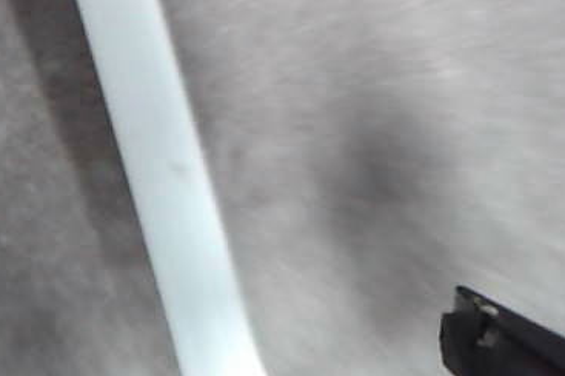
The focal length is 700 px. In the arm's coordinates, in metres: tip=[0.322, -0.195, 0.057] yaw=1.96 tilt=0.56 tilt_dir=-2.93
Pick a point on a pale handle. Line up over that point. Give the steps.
Pale handle: at (159, 141)
Spot straight below the gripper: (197, 312)
Gap right in the picture ≈ -0.010 m
Gap up in the picture ≈ 0.041 m
Picture right, in the arm's axes = (cos(yaw), sin(yaw)) = (cos(1.96), sin(1.96)) = (-0.379, 0.925)
Picture up, in the arm's axes = (-sin(yaw), cos(yaw)) = (-0.925, -0.379)
Move = gap right * picture right + gap up * picture up = -0.010 * (-0.379, 0.925) + 0.041 * (-0.925, -0.379) = (-0.034, -0.025) m
Target = tip + move = (0.322, -0.195) + (-0.034, -0.025) = (0.288, -0.220) m
Length of the move = sqrt((-0.034)^2 + (-0.025)^2) = 0.042 m
Lined up already (within 0.02 m)? 0.042 >= 0.02, so no
